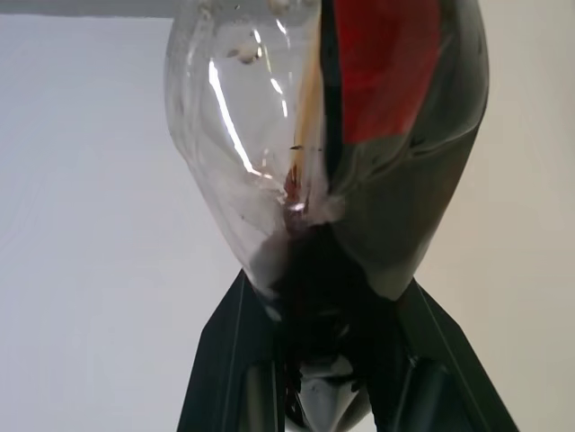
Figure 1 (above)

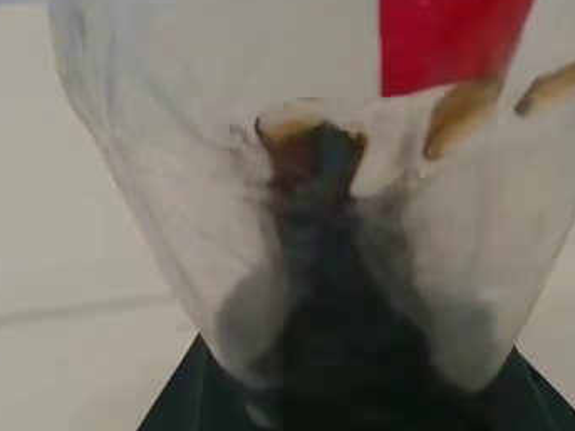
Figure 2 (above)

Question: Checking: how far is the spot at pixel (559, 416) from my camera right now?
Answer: Approximately 72mm.

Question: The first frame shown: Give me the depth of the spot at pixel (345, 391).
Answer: Approximately 73mm.

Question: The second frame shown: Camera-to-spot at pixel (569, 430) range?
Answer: Approximately 68mm.

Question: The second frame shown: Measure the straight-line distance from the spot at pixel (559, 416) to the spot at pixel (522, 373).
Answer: Approximately 6mm.

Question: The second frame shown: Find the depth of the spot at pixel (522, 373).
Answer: Approximately 75mm.

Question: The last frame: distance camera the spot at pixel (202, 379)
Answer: Approximately 72mm.

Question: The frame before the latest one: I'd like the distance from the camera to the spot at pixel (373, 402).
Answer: Approximately 72mm.

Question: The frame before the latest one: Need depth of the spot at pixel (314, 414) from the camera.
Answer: Approximately 77mm.

